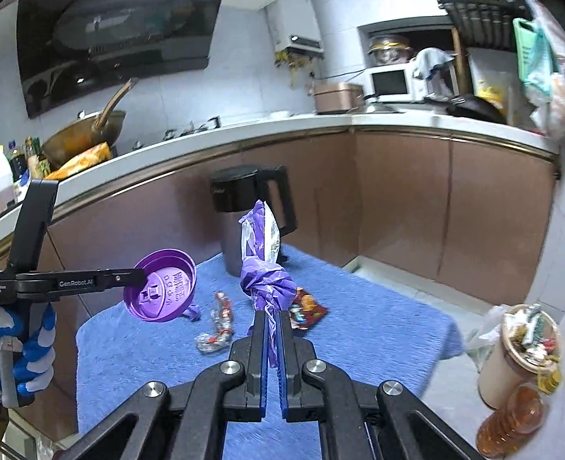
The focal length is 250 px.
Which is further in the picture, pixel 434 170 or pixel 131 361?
pixel 434 170

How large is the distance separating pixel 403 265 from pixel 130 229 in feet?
3.67

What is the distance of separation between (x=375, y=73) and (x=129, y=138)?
4.741ft

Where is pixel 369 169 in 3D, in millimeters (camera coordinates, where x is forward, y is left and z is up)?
(1052, -393, 279)

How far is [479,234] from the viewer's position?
0.74 m

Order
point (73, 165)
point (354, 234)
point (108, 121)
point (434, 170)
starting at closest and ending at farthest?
point (73, 165) → point (108, 121) → point (434, 170) → point (354, 234)

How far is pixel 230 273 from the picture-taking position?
59.9cm

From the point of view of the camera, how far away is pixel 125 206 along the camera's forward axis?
0.51 meters

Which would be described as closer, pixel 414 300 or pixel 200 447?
pixel 200 447

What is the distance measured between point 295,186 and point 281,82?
0.94m

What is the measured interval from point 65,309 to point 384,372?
711 millimetres

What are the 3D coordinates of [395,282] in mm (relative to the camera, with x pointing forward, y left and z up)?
(1135, -573, -250)

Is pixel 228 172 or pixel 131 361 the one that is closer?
pixel 131 361

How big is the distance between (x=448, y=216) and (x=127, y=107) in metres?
1.44

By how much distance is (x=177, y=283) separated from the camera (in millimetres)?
229

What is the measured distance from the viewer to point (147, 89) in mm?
895

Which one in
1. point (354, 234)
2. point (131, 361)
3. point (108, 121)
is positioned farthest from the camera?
point (354, 234)

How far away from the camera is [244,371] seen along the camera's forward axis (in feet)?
0.24

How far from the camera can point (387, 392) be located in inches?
2.31

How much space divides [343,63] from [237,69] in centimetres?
73.9

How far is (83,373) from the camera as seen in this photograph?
307 millimetres

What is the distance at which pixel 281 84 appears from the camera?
54.44 inches

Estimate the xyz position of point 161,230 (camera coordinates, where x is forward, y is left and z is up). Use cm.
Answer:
(58.6, 31.3, 0.5)
